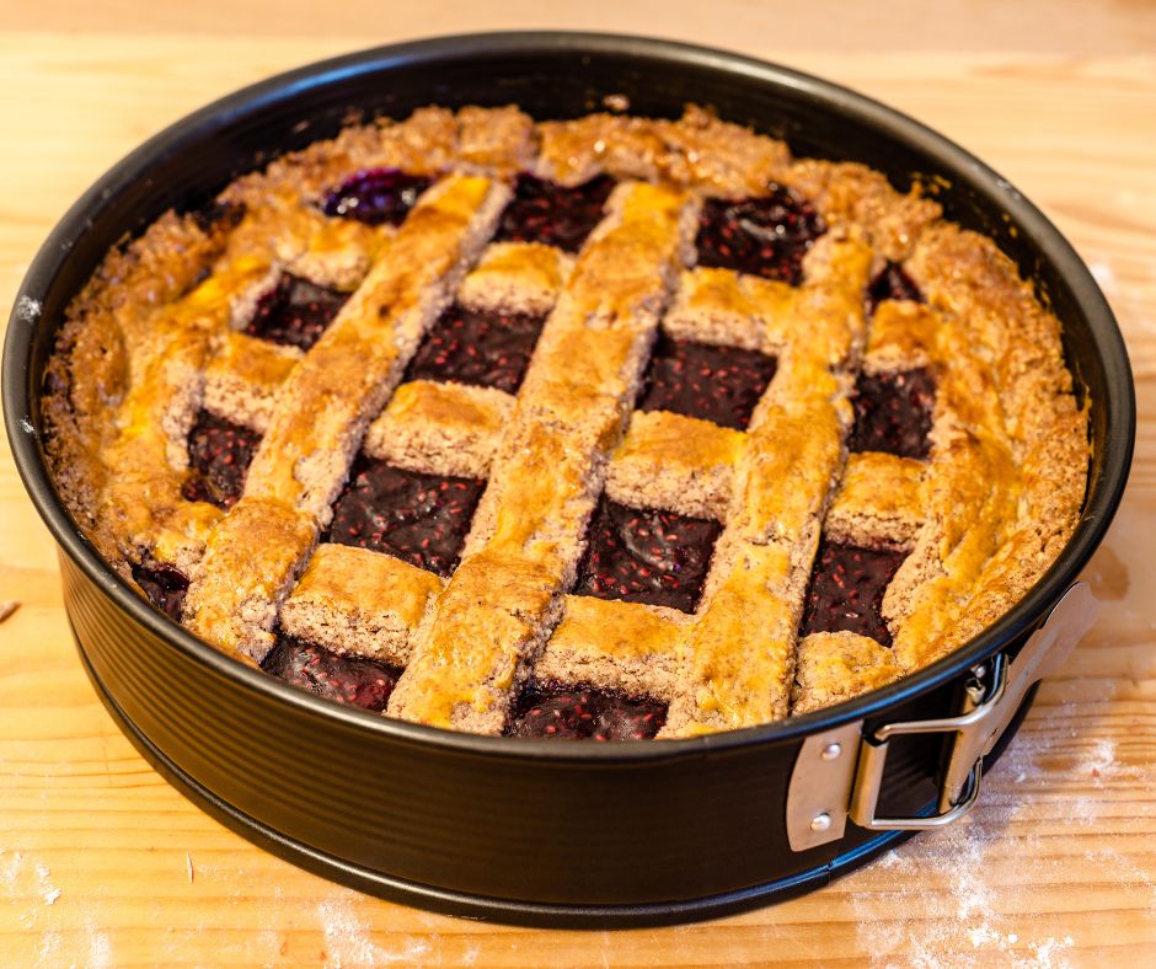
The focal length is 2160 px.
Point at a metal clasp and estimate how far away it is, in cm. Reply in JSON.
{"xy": [975, 732], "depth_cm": 45.1}
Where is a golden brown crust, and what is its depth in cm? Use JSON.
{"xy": [567, 417], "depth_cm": 52.3}
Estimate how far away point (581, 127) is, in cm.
62.1
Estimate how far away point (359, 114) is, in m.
0.610
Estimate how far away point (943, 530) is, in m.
0.506
